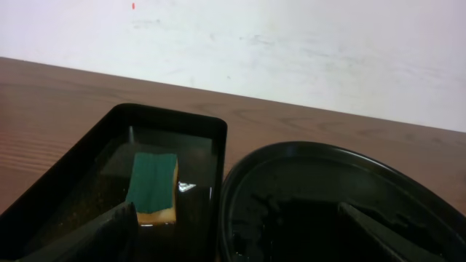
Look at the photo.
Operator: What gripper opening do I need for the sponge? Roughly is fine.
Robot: around 0.05 m
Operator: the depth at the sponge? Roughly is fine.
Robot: around 0.29 m
